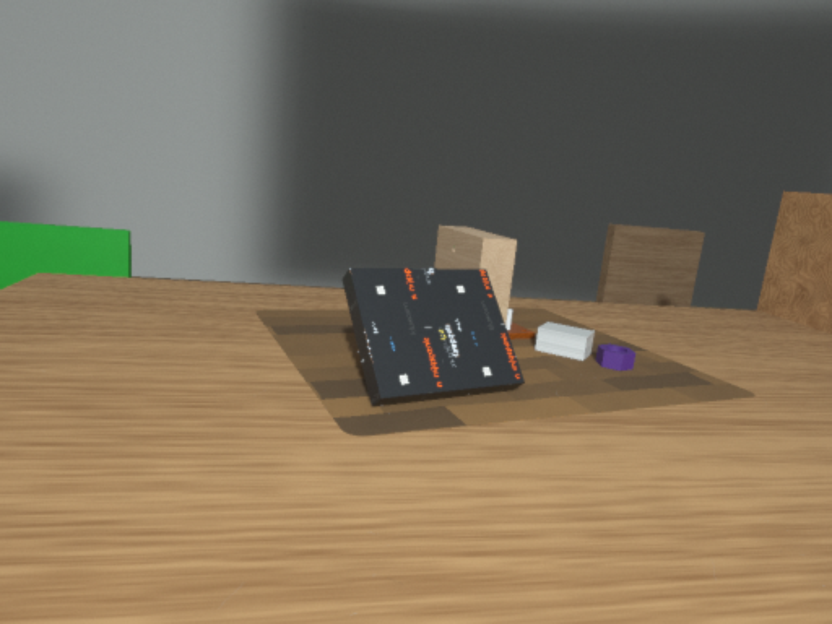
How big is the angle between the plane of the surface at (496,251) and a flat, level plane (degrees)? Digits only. 90
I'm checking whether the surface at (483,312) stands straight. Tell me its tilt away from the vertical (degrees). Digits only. 41
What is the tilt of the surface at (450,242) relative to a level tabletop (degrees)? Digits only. 90
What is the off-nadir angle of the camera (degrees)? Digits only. 77
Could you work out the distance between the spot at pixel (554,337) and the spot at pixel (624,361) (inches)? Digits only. 3
